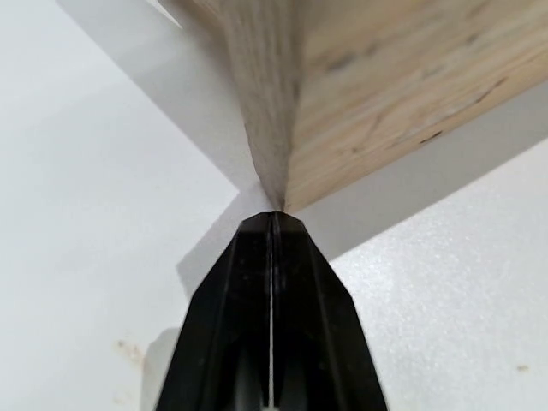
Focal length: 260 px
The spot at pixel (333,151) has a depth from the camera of 0.072 metres.
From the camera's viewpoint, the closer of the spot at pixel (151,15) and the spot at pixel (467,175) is the spot at pixel (467,175).
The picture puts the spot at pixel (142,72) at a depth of 0.141 metres.
